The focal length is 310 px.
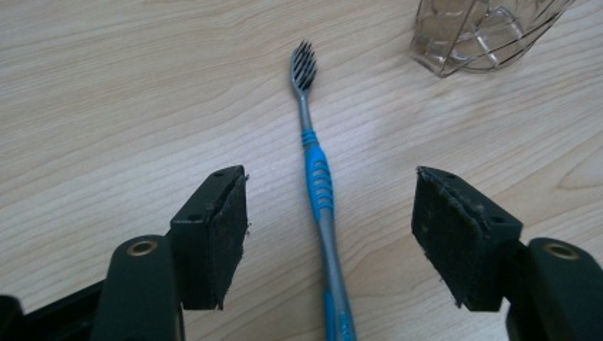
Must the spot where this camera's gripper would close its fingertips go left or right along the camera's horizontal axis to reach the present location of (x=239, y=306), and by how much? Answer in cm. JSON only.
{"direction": "left", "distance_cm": 3.8}

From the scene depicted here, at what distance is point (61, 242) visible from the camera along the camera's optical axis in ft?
0.500

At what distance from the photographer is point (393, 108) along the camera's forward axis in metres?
0.180

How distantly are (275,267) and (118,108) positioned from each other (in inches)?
5.20

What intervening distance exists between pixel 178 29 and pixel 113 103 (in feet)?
0.218

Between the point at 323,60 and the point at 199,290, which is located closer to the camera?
the point at 199,290

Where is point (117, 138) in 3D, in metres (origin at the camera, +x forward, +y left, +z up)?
(0.175, 0.105, 0.018)

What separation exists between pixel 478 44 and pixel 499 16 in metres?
0.019

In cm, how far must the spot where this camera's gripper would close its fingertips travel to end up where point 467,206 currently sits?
4.9

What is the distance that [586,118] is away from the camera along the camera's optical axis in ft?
0.576

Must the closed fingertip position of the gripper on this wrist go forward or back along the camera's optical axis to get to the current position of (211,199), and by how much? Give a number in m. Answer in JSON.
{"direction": "back", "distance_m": 0.034}

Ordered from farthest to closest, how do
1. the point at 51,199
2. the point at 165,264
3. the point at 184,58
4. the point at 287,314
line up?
the point at 184,58 > the point at 51,199 > the point at 287,314 > the point at 165,264

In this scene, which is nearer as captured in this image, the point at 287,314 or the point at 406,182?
the point at 287,314

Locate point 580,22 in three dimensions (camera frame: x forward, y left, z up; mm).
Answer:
(204, -185, 99)

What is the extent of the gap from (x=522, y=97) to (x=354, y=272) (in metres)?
0.145

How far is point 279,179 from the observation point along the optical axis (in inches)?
6.45

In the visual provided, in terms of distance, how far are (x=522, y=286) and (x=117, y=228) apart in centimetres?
16.6

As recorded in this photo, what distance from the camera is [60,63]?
0.643ft

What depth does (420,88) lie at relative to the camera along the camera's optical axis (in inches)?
7.30

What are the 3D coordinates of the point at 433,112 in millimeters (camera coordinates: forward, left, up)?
(178, -76, 34)

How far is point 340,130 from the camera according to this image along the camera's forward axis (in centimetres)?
17.5

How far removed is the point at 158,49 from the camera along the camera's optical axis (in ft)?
0.655

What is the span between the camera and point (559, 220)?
15.3cm

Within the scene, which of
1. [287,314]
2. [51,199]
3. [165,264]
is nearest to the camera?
[165,264]

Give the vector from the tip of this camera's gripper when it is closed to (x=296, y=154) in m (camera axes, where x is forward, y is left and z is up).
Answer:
(0.056, 0.012, 0.017)

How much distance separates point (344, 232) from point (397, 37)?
5.26 inches

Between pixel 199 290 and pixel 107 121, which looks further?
pixel 107 121
